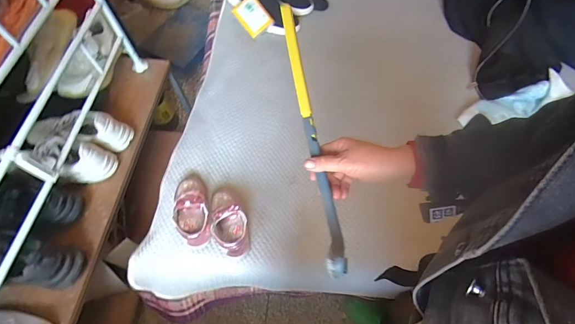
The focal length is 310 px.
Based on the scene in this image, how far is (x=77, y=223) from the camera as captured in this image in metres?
0.934

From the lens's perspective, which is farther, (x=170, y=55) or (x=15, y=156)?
(x=170, y=55)

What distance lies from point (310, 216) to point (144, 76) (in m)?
0.864

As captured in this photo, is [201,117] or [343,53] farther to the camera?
[343,53]

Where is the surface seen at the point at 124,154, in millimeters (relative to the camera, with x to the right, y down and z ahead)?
(-513, -27, 1050)

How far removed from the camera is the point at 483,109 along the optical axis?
2.989 feet

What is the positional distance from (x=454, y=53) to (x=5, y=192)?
1374 mm

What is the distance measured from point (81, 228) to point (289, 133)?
632 mm

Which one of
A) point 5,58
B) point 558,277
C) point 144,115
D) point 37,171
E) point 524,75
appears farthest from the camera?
point 144,115

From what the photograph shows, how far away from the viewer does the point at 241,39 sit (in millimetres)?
1088

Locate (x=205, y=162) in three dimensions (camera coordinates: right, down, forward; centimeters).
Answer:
(-21.8, 0.0, 87.3)

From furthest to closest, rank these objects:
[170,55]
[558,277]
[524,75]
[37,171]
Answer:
[170,55]
[524,75]
[37,171]
[558,277]

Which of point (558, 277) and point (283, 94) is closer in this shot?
point (558, 277)

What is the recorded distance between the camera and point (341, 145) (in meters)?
0.473

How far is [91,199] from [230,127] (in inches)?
18.13

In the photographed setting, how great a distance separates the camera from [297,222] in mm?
807

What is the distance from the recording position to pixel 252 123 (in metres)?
0.949

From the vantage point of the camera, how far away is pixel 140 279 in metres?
0.800

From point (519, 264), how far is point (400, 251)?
0.635 m

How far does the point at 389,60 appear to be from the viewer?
1120mm

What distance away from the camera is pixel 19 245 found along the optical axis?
80.5cm

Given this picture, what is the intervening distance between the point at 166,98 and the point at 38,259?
1.179 metres

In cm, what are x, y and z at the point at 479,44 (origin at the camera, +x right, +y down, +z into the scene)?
(67.6, -41.5, 103.6)
